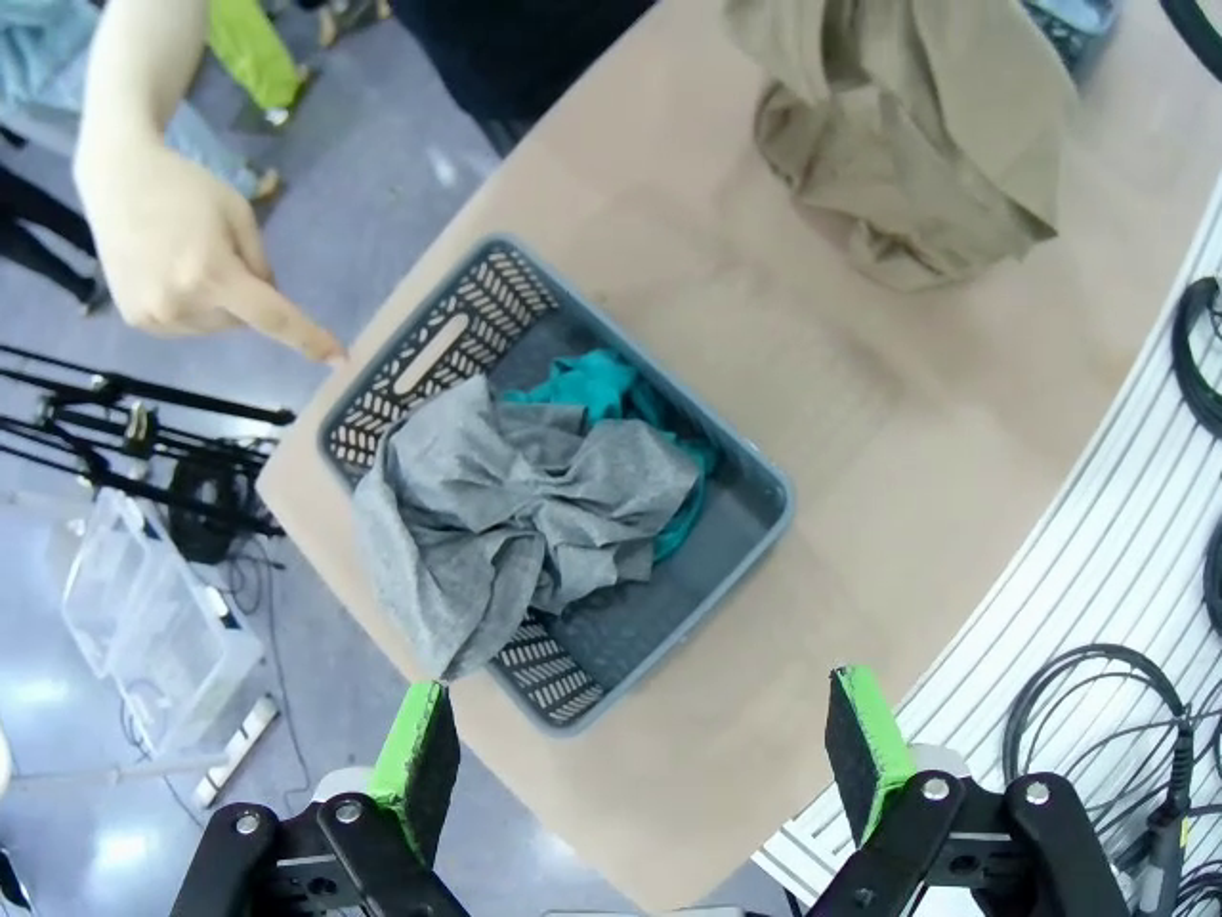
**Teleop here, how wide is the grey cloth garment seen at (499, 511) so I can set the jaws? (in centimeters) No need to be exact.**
22 centimeters

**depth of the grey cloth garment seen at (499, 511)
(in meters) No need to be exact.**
0.45 meters

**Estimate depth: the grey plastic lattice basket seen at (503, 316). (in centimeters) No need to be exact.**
57 centimeters

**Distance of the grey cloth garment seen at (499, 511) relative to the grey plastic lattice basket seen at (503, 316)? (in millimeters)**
196 millimeters

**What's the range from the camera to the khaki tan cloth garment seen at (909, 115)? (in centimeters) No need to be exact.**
34 centimeters

